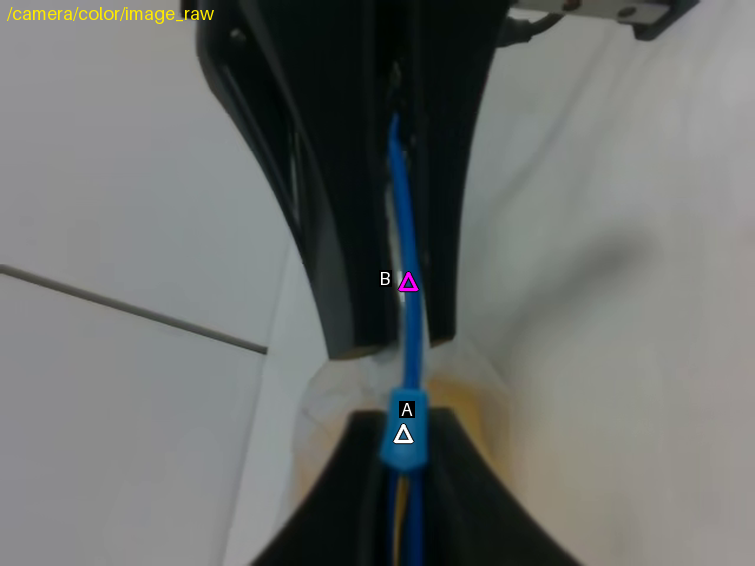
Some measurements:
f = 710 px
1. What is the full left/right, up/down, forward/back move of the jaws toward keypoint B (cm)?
right 0.1 cm / up 3.2 cm / forward 0.4 cm
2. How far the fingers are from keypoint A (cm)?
2.1 cm
